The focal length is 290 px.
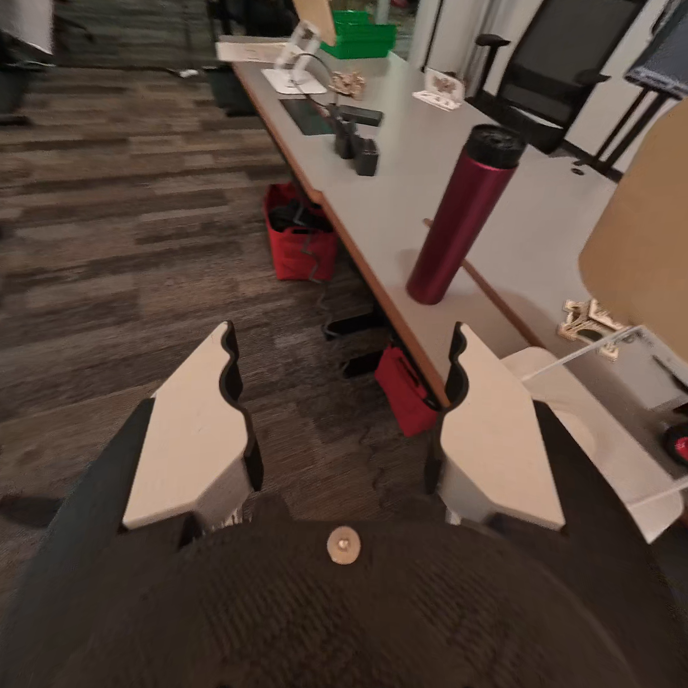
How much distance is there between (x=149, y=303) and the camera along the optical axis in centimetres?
127.8

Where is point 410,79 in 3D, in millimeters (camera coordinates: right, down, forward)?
(267, -1064, 1160)

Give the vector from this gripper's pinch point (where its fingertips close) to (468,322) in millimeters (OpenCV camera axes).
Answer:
(188, -18, 284)

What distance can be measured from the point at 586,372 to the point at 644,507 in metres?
0.168

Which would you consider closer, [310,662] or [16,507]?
[310,662]

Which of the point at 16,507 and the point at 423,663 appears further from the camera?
the point at 16,507

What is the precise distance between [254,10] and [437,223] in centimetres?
280.9

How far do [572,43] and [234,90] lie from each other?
254.6 cm

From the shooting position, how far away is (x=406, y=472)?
39.69 inches

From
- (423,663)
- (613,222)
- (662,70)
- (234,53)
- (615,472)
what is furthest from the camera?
(234,53)

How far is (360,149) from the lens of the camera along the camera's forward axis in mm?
650

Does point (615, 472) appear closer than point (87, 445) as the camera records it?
Yes

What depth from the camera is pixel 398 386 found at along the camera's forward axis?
990mm

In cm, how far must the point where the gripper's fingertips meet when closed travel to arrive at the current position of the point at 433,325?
30.5

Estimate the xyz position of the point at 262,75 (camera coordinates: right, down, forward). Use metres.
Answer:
(-0.284, -0.930, 1.000)

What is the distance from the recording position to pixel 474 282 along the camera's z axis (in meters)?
0.488

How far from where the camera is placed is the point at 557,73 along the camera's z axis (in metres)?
1.478

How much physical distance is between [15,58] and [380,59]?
3.418 metres

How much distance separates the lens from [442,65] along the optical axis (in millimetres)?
3536

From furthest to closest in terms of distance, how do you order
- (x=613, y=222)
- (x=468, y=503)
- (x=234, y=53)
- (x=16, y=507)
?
(x=234, y=53) > (x=16, y=507) > (x=613, y=222) > (x=468, y=503)

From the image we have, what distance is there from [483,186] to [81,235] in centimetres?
190.1

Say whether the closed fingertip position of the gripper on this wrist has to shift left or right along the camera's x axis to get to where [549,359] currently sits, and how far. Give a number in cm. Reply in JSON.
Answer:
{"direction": "right", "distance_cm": 28.9}

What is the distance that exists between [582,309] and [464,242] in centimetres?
25.3

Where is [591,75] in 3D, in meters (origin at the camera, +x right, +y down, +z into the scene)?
(1.063, -1.152, 1.238)

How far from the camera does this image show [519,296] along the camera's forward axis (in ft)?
1.570

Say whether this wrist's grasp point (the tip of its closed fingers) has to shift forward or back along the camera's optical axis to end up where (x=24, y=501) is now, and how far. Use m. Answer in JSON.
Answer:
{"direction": "forward", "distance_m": 0.691}

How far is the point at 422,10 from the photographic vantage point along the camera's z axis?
309.4 centimetres
